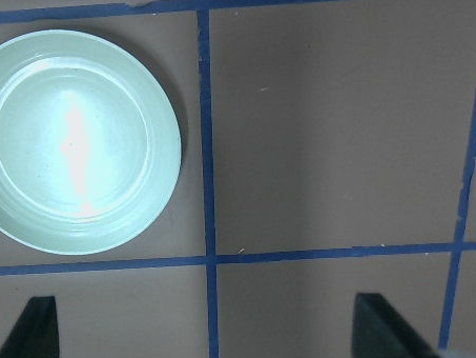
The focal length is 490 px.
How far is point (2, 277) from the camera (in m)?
0.49
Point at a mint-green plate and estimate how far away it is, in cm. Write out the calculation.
Location: (66, 133)
Edge pixels: (65, 31), (65, 253)
Size in the image = 253 − 31 = 222 px
Physical size ≈ 19.6 cm
Depth = focal length × physical size / size in the image = 490 × 19.6 / 222 = 43.3 cm
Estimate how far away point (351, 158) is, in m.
0.45
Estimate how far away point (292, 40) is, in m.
0.41
